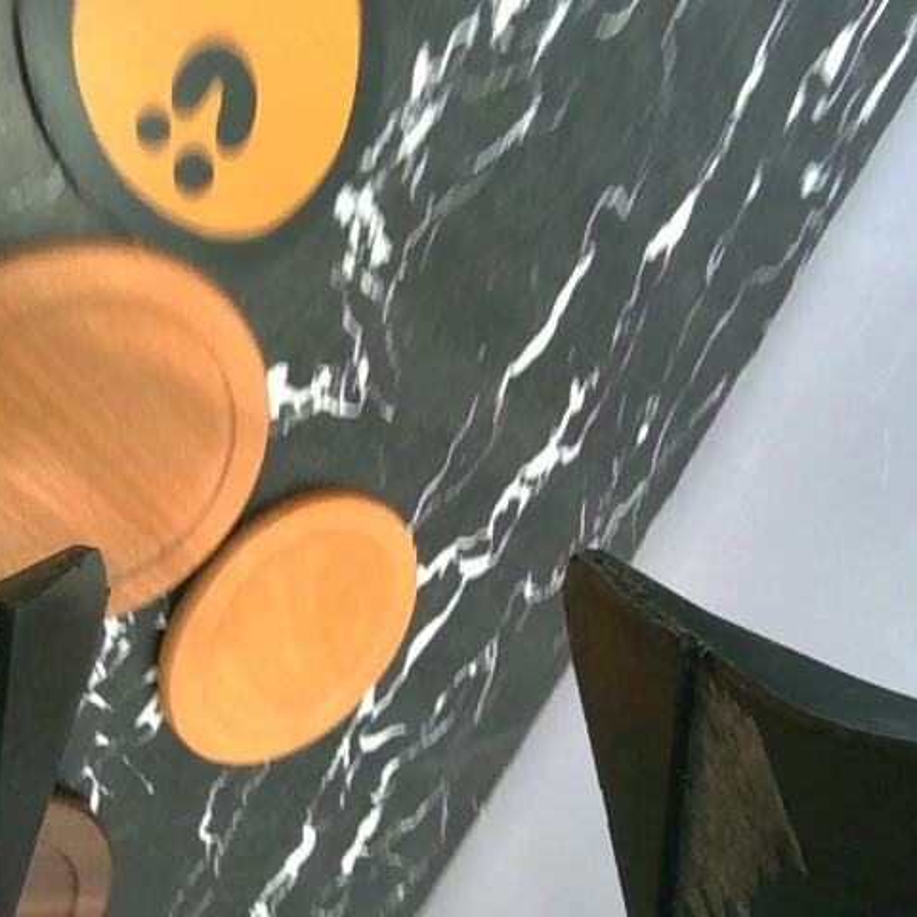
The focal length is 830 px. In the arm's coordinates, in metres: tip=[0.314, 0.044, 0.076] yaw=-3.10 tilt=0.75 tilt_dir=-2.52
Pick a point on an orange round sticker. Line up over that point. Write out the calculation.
Orange round sticker: at (216, 77)
Spot straight below the gripper: (171, 445)
Error right in the image ≈ 0.020 m
Error up in the image ≈ 0.076 m
Image right, in the arm's axes = (cos(yaw), sin(yaw)) = (cos(-3.10), sin(-3.10)) = (-0.999, -0.042)
Image up, in the arm's axes = (-sin(yaw), cos(yaw)) = (0.042, -0.999)
Move = error right · image right + error up · image up = 0.020 · (-0.999, -0.042) + 0.076 · (0.042, -0.999) = (-0.017, -0.077) m
New position = tip + move = (0.314, 0.044) + (-0.017, -0.077) = (0.297, -0.033) m
Length of the move = √((-0.017)² + (-0.077)²) = 0.079 m
Lined up before moving (within 0.02 m)? 0.079 ≥ 0.02, so no
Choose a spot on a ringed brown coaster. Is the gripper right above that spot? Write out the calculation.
Ringed brown coaster: at (58, 428)
Spot straight below the gripper: (171, 445)
Error right in the image ≈ -0.025 m
Error up in the image ≈ 0.011 m
Image right, in the arm's axes = (cos(yaw), sin(yaw)) = (cos(-3.10), sin(-3.10)) = (-0.999, -0.042)
Image up, in the arm's axes = (-sin(yaw), cos(yaw)) = (0.042, -0.999)
Move = error right · image right + error up · image up = -0.025 · (-0.999, -0.042) + 0.011 · (0.042, -0.999) = (0.025, -0.010) m
New position = tip + move = (0.314, 0.044) + (0.025, -0.010) = (0.339, 0.034) m
Length of the move = √(0.025² + (-0.010)²) = 0.027 m
Lined up (within 0.02 m)? 0.027 ≥ 0.02, so no
